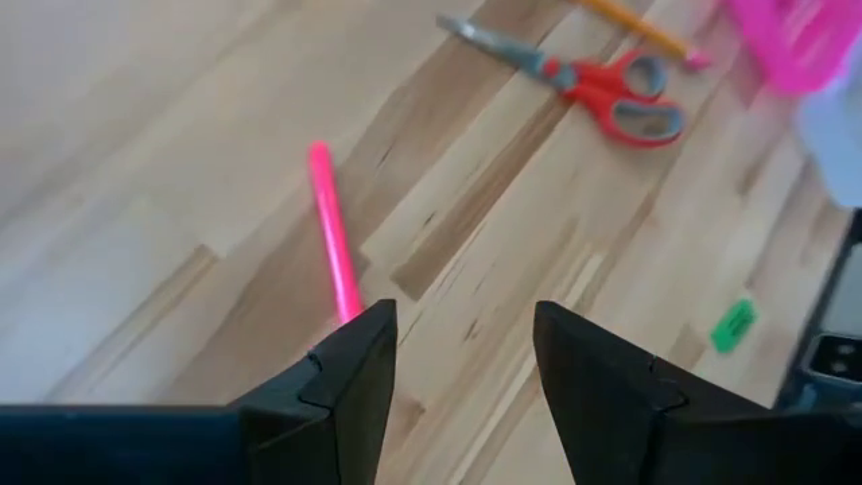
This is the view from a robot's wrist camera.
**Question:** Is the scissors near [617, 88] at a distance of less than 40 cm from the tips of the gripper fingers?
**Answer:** yes

